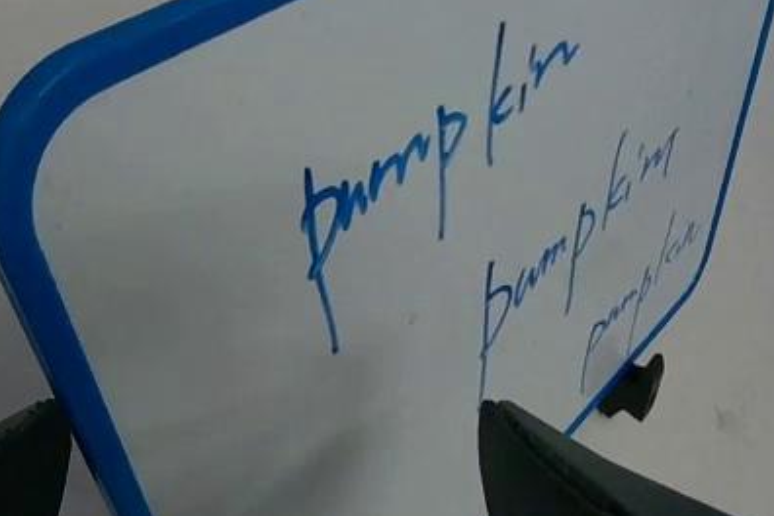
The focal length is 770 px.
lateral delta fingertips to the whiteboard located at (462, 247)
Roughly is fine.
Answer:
right by 4cm
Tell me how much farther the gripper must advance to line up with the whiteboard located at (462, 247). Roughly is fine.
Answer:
roughly 5cm
